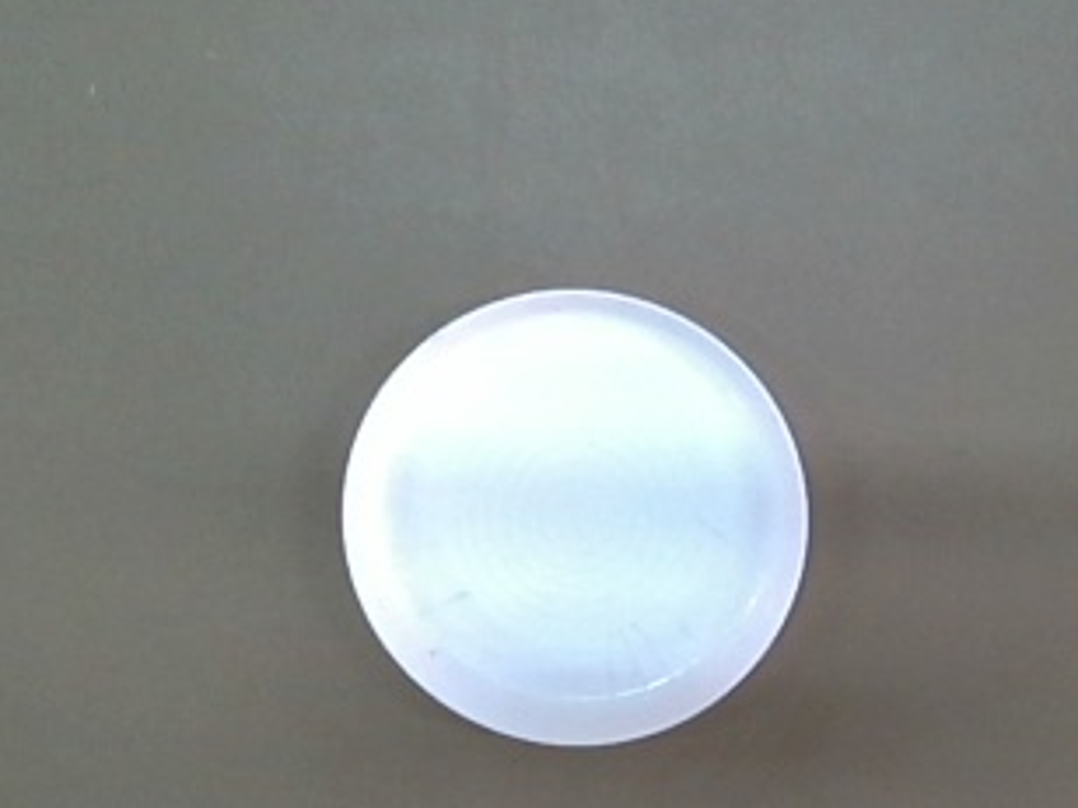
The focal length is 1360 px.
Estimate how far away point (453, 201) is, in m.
0.528
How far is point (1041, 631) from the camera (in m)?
0.568
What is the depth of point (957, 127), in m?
0.522
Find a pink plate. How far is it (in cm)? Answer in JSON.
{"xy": [575, 519], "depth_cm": 55.4}
